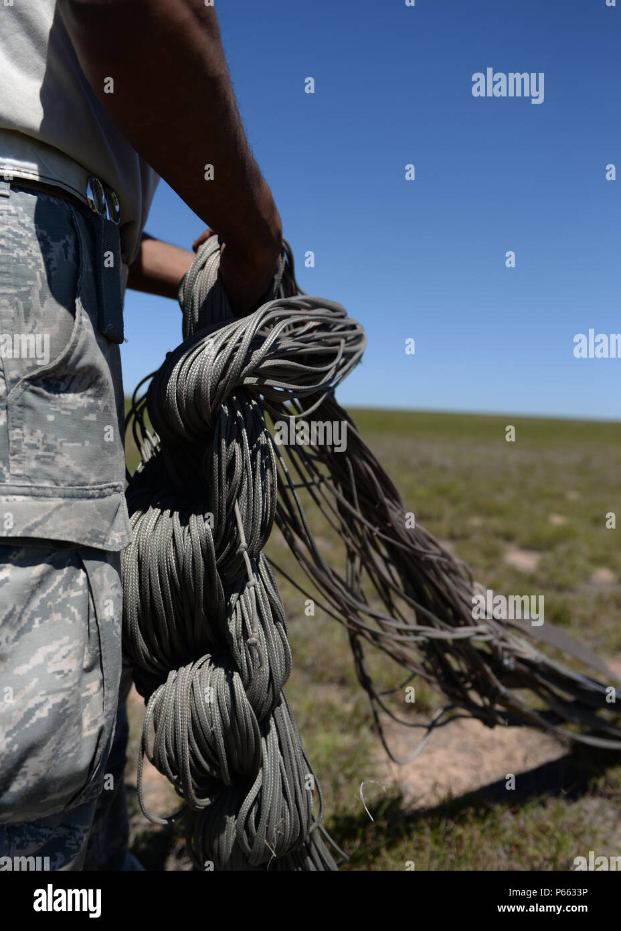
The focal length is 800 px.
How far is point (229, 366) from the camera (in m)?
0.901
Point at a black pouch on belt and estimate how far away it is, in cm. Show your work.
Location: (109, 278)
Edges: (104, 217), (112, 341)
Apparent size = sqrt((112 - 104)**2 + (341 - 217)**2) = 124 px
Actual size ~ 13.0 cm
Depth = focal length * actual size / apparent size = 800 * 13.0 / 124 = 83.9 cm
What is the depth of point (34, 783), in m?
0.755
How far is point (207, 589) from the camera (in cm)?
93.3
